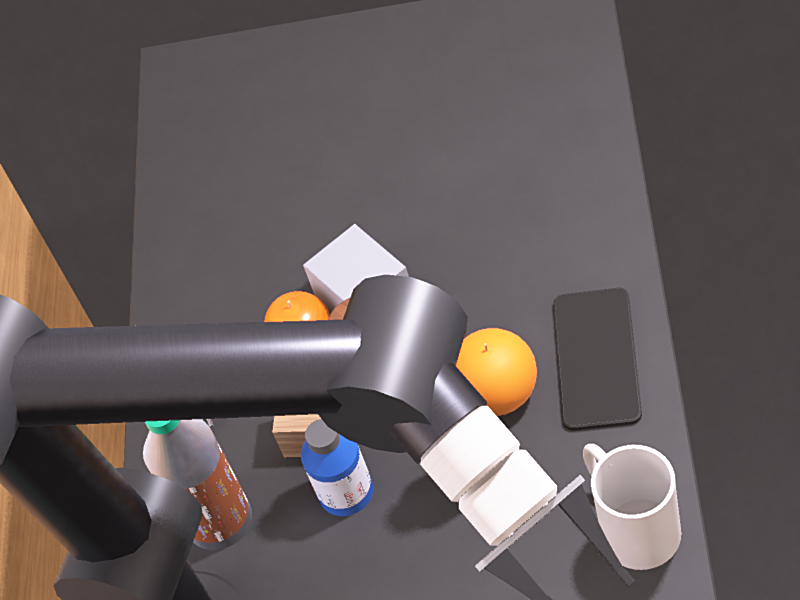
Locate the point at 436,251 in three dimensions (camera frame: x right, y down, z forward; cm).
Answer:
(3.8, -5.0, 188.0)

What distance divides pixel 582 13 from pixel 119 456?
3.339 feet

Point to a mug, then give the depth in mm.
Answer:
[635,493], 1659 mm

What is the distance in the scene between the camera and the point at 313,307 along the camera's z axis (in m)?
1.80

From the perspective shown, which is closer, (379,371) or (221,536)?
(379,371)

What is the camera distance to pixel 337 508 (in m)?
1.71

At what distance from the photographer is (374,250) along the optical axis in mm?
1807

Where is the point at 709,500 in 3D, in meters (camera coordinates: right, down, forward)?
(0.434, 0.281, 2.546)

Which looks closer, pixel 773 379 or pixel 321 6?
pixel 773 379

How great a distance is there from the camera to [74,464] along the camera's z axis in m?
1.38

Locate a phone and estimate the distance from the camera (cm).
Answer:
(596, 359), 175.9 cm

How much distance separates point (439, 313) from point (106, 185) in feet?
5.92

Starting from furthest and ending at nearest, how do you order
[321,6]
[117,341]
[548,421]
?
[321,6] → [548,421] → [117,341]

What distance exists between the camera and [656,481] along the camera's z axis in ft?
5.34

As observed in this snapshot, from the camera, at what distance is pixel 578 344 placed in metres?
1.77

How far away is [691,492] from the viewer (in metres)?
1.67

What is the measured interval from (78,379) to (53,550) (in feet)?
3.38

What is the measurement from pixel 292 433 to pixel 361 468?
86mm

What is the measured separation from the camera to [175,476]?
5.291ft
